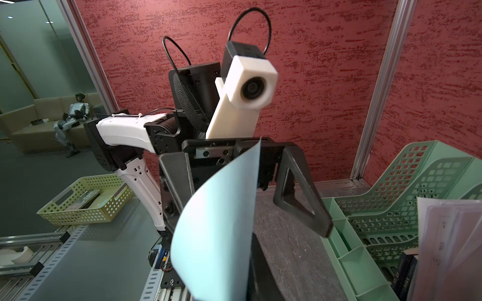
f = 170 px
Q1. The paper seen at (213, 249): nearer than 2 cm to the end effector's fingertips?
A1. No.

